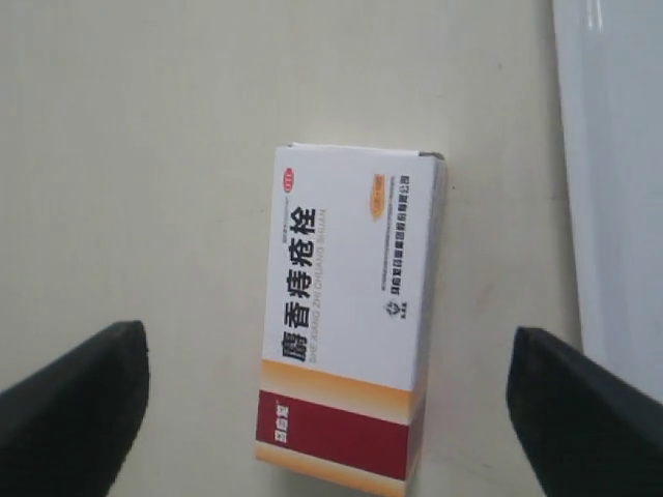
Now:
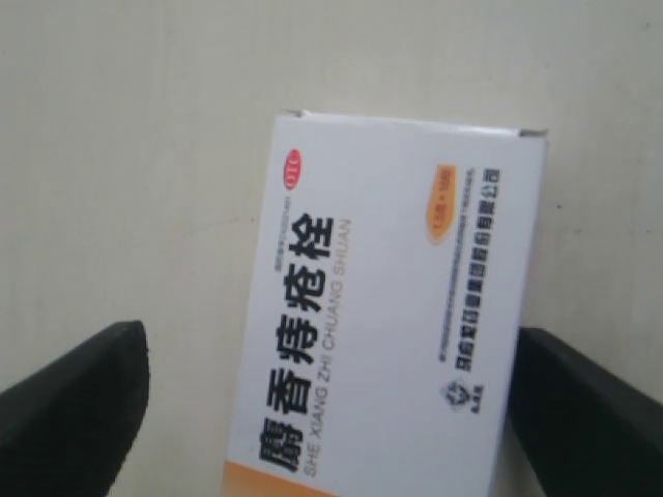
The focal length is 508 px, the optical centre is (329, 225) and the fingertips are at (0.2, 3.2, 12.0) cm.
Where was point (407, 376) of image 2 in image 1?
[364, 300]
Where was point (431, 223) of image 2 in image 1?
[372, 209]
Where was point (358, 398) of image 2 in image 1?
[337, 315]
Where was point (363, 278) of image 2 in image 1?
[335, 244]
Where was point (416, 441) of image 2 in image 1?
[371, 337]
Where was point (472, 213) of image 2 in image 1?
[395, 202]
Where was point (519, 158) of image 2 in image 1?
[420, 169]
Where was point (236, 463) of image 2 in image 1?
[269, 360]
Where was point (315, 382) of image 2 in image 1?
[311, 308]
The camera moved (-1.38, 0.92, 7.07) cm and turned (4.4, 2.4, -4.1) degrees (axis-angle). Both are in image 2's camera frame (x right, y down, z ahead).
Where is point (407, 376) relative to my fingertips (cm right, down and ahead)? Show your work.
In image 1: (364, 300)
Lens distortion: small
Without the rotation = (364, 300) rotated by (-4.4, -2.4, 4.1) degrees = (336, 342)
Parallax in x = 336 − 407 = -71 px
Pixels from centre = 336 − 329 = 7 px
Depth = (focal length × move right − pixels from centre × move ahead) / parallax = (508 × (-1.38) − 7 × 7.07) / (-71) = (-701.04 − 49.49) / (-71) = -750.53 / (-71) = 10.6 cm
Right of the camera = (x − centre x) × depth / focal length = (407 − 329) × 10.6 / 508 = 1.6 cm
Down from the camera = (y − centre y) × depth / focal length = (376 − 225) × 10.6 / 508 = 3.2 cm
From the fingertips = (right, down, depth) − fingertips = (1.6, 3.2, 10.6) − (0.2, 3.2, 12.0) = (1.4, 0.0, -1.4) cm
Between the fingers? yes
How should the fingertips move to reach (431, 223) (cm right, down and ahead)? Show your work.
In image 1: (372, 209)
Lens distortion: small
Without the rotation = (372, 209) rotated by (-4.4, -2.4, 4.1) degrees = (350, 250)
Parallax in x = 350 − 431 = -81 px
Pixels from centre = 350 − 329 = 21 px
Depth = (focal length × move right − pixels from centre × move ahead) / parallax = (508 × (-1.38) − 21 × 7.07) / (-81) = (-701.04 − 148.47) / (-81) = -849.51 / (-81) = 10.5 cm
Right of the camera = (x − centre x) × depth / focal length = (431 − 329) × 10.5 / 508 = 2.1 cm
Down from the camera = (y − centre y) × depth / focal length = (223 − 225) × 10.5 / 508 = 0.0 cm
From the fingertips = (right, down, depth) − fingertips = (2.1, 0.0, 10.5) − (0.2, 3.2, 12.0) = (1.9, -3.2, -1.5) cm
Between the fingers? no
